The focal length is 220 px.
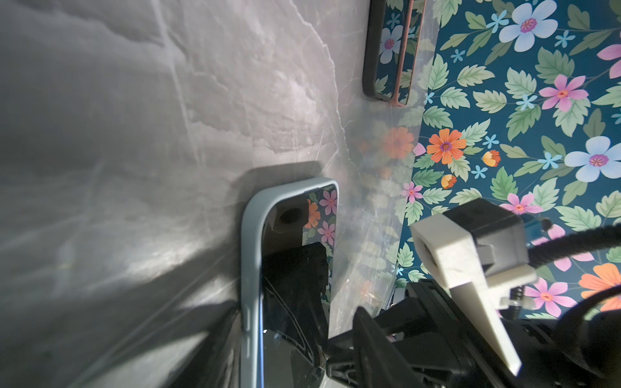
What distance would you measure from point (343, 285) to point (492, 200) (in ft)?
1.874

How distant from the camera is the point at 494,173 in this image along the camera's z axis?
0.549 meters

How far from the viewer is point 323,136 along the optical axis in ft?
0.439

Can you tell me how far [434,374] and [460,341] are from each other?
23 mm

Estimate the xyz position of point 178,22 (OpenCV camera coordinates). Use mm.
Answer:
(-31, -42, 56)

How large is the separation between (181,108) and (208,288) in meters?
0.059

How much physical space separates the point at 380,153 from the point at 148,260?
0.835ft

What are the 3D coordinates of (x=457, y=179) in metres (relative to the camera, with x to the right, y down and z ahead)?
(0.440, -0.043, 0.592)

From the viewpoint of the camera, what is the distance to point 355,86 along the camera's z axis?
0.161m

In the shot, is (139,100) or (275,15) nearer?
(139,100)

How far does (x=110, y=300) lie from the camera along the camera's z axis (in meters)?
0.054

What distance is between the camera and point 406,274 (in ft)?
2.352

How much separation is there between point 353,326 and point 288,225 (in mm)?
50

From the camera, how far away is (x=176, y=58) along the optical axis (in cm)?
5.7

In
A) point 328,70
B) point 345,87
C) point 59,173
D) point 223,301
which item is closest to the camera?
point 59,173

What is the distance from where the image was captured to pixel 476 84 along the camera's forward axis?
531mm

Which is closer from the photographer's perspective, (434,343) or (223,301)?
(223,301)

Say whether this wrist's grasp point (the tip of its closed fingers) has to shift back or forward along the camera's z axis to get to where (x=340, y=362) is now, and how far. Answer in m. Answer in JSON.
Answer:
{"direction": "forward", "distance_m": 0.052}

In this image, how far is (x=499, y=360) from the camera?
116 millimetres

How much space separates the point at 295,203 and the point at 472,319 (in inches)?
4.96

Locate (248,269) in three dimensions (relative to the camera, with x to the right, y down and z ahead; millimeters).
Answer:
(-20, 28, 89)

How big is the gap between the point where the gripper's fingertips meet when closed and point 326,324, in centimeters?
5.1

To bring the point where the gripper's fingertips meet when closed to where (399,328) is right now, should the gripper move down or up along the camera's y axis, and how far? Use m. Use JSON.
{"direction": "down", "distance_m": 0.036}

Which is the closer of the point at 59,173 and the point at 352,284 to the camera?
the point at 59,173

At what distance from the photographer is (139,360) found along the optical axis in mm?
63

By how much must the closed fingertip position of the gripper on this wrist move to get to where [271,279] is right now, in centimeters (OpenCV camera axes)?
(-1.1, -1.7, 0.1)

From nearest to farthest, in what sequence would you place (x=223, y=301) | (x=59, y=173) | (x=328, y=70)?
1. (x=59, y=173)
2. (x=223, y=301)
3. (x=328, y=70)
